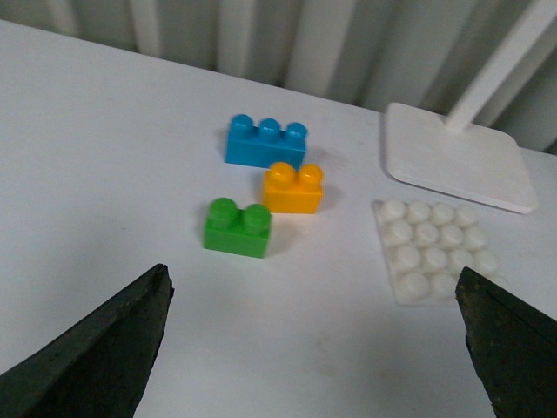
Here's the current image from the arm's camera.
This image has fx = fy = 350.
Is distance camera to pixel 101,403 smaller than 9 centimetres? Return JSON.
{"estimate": true}
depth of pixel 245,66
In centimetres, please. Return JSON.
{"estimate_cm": 58.3}
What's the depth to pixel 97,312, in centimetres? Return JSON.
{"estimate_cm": 7.6}
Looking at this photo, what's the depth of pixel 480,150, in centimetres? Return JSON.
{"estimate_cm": 54.1}
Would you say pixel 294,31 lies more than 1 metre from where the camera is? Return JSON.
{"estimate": false}
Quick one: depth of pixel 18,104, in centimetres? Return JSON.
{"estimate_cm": 44.1}
